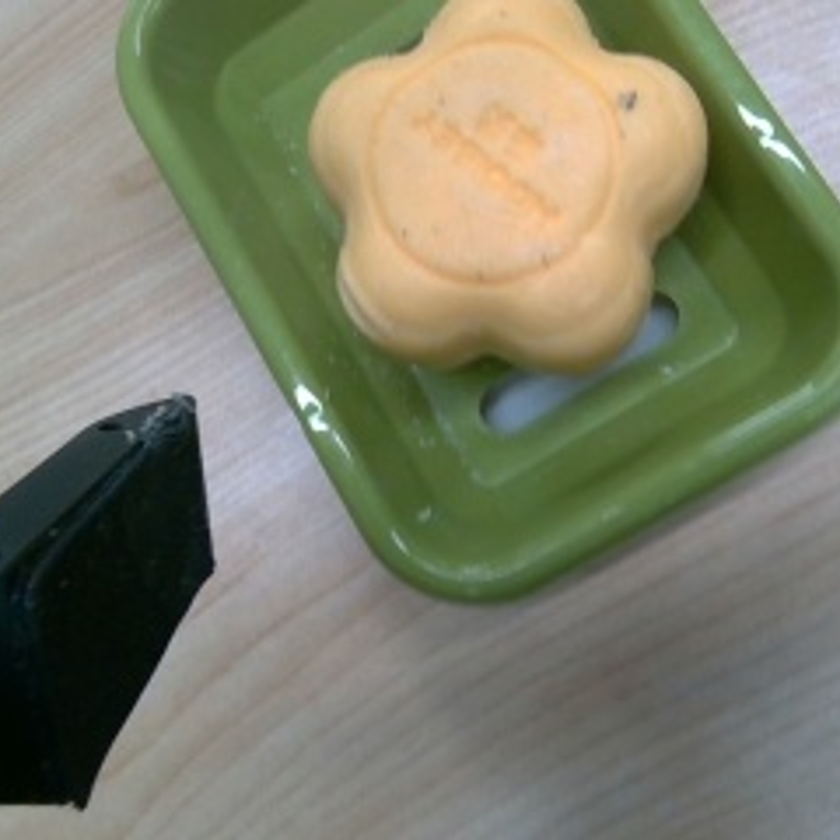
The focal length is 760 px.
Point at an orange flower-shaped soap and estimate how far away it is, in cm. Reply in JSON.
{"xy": [509, 145], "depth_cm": 11.3}
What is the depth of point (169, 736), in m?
0.172
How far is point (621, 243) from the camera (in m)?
0.112
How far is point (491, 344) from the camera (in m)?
0.119
